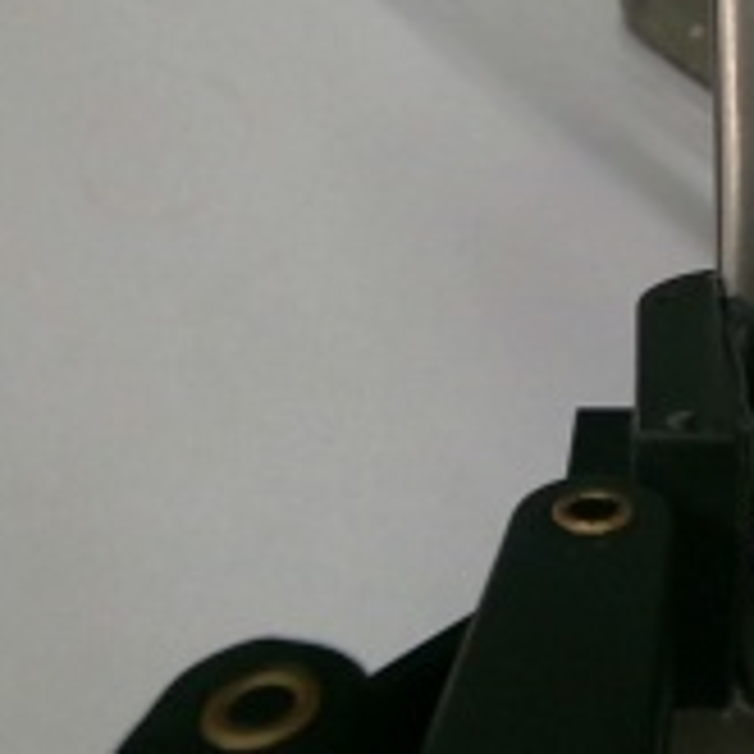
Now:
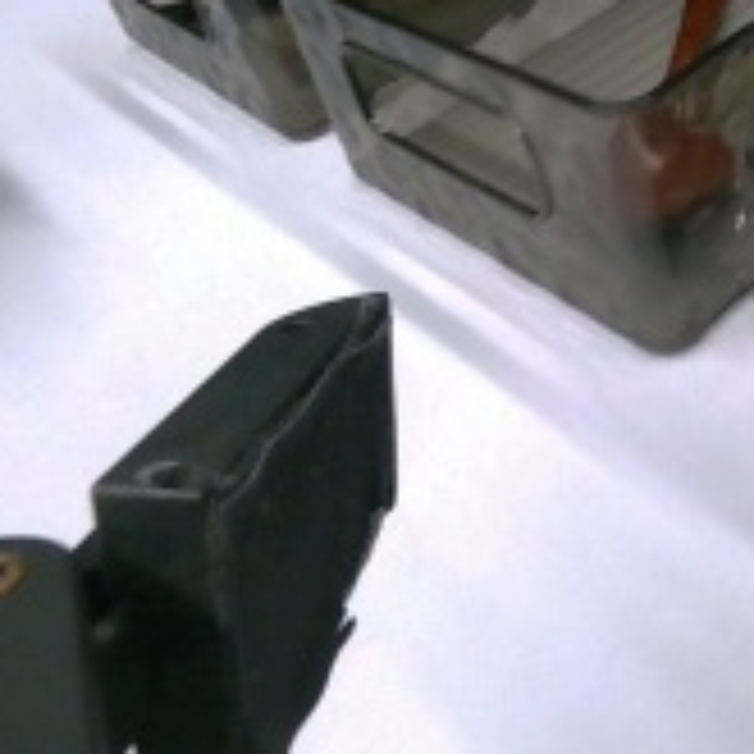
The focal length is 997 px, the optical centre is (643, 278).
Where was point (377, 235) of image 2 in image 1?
out of view
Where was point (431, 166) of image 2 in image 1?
out of view
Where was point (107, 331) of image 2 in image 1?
out of view
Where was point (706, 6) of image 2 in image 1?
out of view
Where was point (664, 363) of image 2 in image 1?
out of view
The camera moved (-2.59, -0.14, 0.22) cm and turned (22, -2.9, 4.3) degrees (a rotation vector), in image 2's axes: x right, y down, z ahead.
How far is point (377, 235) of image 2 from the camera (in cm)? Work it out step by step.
Match in image 1: out of view, so can't triangulate
Depth by eye ≈ 31.1 cm
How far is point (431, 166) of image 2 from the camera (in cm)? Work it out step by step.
Match in image 1: out of view, so can't triangulate
Depth by eye ≈ 28.2 cm
